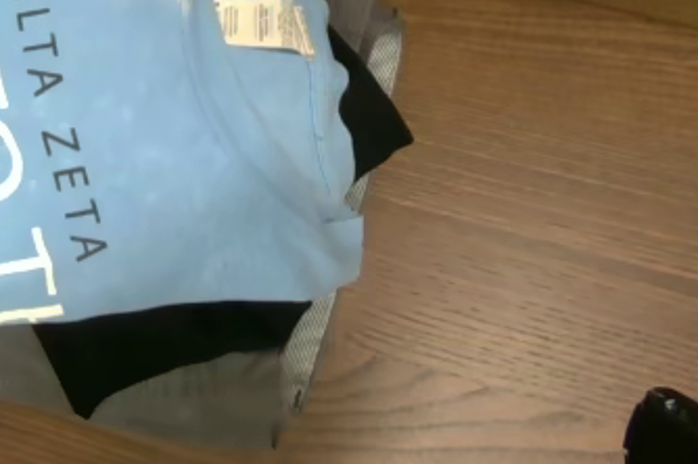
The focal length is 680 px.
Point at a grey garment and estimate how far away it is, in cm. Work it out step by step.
Location: (210, 404)
Endpoints: (105, 400), (281, 400)
Apparent size = 281 − 105 = 176 px
True size ≈ 8.9 cm
Distance = focal length × true size / apparent size = 680 × 8.9 / 176 = 34.4 cm
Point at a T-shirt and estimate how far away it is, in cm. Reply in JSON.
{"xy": [97, 157], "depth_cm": 29.4}
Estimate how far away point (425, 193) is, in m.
0.417
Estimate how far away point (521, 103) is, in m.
0.432
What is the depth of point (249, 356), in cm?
33.5
